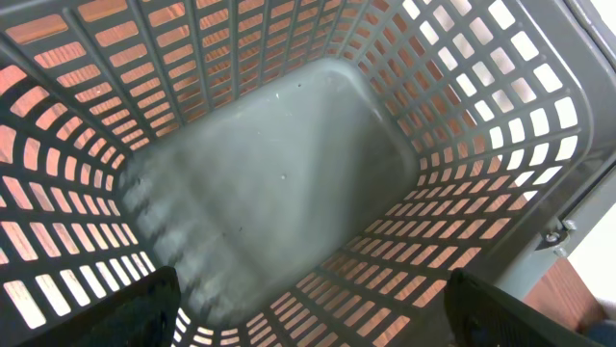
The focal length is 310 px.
### Is the fingertip distance to the grey basket located at (288, 165) shorter than 0.7m? Return a boolean.
True

